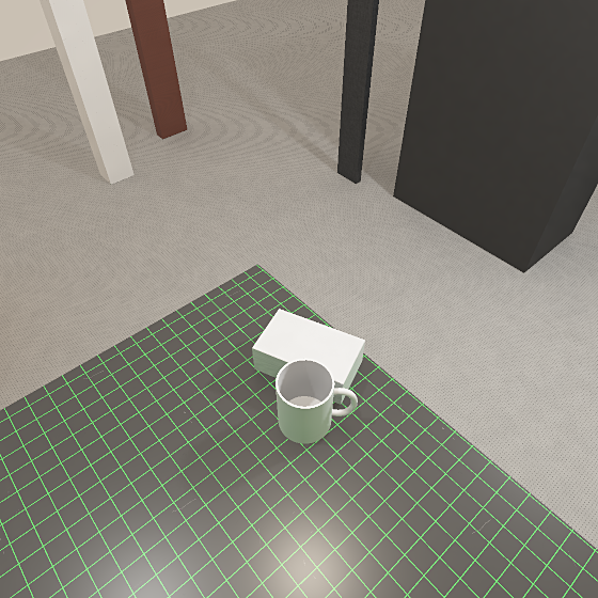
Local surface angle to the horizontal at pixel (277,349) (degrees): 0°
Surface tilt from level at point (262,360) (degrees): 90°
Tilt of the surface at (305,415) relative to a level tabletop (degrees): 90°
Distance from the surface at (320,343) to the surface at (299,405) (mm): 106 millimetres
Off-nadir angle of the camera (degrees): 43°
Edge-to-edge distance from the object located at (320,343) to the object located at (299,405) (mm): 6 millimetres
